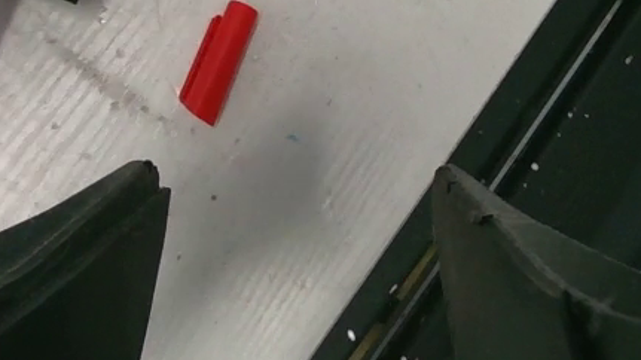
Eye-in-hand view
How far away does the red marker cap at [207, 84] sit from the point where this was shot? Answer: roughly 21.4 cm
What's the sideways correction so the jaws line up with the red marker cap at [207, 84]? Answer: 3.2 cm left
